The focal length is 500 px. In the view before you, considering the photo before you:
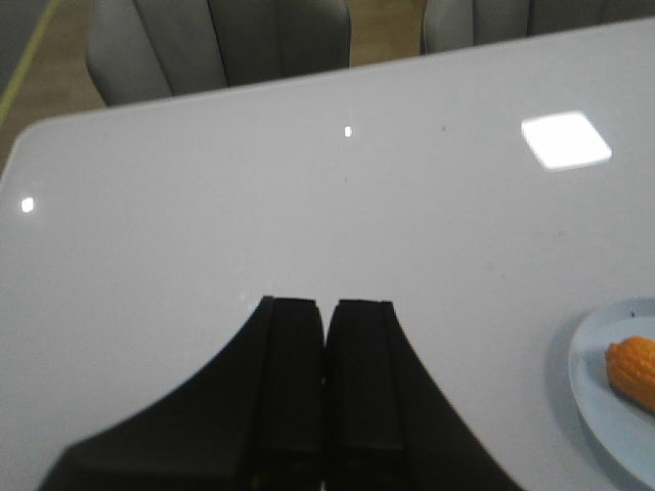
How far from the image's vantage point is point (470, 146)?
682 millimetres

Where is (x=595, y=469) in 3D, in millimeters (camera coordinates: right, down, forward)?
(210, 194, 397)

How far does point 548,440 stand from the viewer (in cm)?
41.6

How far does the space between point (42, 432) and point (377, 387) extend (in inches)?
18.94

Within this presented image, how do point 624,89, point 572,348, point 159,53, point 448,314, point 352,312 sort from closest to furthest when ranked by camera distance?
point 352,312 < point 572,348 < point 448,314 < point 624,89 < point 159,53

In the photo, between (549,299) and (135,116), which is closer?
(549,299)

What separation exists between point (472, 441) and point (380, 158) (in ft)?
2.034

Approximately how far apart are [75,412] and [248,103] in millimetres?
500

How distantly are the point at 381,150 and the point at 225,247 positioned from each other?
0.830 feet

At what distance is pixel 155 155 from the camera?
2.367ft

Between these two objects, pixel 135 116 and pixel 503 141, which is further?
pixel 135 116

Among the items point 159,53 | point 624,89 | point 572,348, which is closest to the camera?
point 572,348

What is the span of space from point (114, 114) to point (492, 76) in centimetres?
60.0

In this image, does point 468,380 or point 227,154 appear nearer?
point 468,380

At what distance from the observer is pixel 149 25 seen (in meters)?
0.951

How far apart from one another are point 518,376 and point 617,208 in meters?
0.259

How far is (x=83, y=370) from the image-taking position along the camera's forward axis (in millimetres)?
494

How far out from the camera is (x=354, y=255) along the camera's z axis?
22.37 inches

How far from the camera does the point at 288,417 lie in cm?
7.8

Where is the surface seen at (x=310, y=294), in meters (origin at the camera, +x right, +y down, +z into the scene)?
(-0.019, 0.076, 0.536)

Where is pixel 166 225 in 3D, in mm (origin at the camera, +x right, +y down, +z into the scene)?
(-201, 3, 624)

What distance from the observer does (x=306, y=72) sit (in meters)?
1.023

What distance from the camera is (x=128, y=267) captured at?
0.581 m
